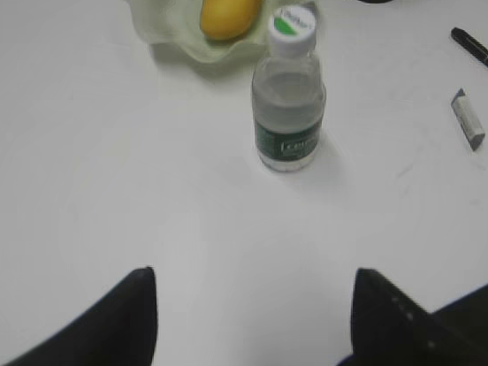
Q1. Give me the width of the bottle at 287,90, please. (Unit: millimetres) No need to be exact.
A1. About 54 mm.

